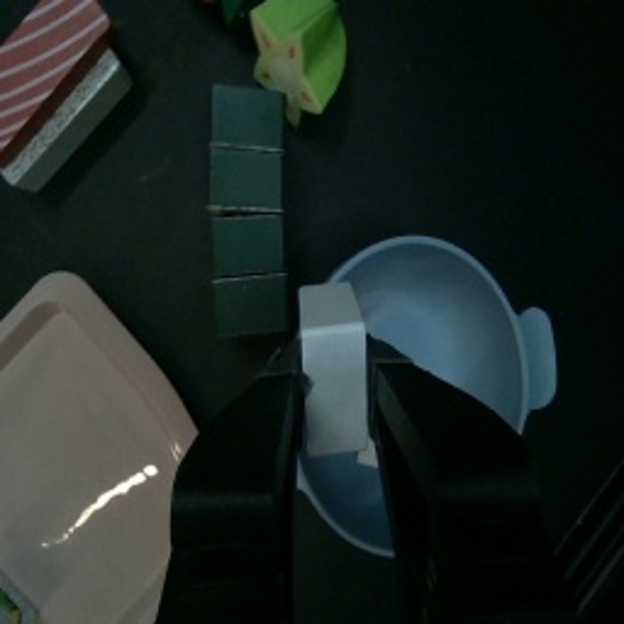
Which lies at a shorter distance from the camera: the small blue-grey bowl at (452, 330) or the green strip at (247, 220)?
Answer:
Should be the green strip.
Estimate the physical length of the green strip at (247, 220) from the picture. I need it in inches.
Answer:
I'd say 1.5 in.
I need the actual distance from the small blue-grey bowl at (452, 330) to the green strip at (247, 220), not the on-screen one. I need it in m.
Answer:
Straight line: 0.144 m.
